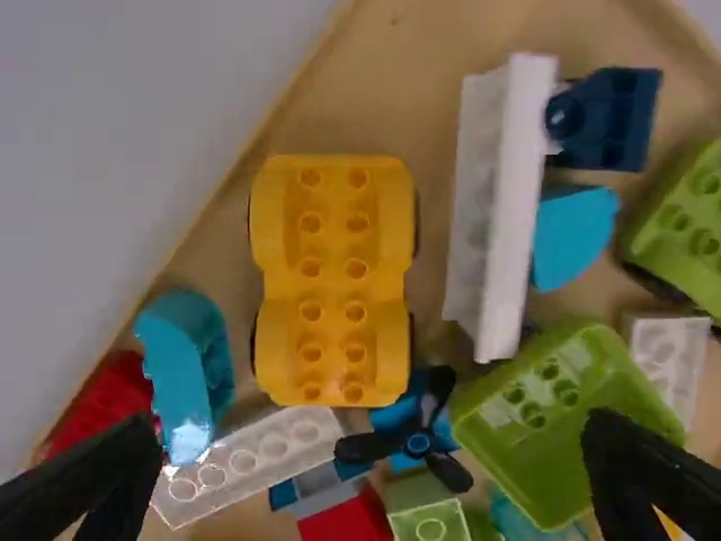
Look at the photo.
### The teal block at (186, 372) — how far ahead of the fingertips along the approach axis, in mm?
It's 61 mm.

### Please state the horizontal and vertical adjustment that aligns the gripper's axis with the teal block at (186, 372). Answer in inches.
To line the gripper up with the teal block at (186, 372) in its own frame, it should move 2.7 in to the left and 1.3 in down.

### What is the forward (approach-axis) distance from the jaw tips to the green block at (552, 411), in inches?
About 2.7 in, forward only.

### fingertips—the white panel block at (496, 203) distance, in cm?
Looks like 8.3 cm.

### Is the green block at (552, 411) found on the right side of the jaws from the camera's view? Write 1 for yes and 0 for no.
1

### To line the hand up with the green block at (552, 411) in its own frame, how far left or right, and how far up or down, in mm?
Move 75 mm to the right and 58 mm down.

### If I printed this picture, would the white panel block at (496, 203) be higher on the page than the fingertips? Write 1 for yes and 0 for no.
1.

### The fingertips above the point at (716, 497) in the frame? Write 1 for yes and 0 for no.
1.

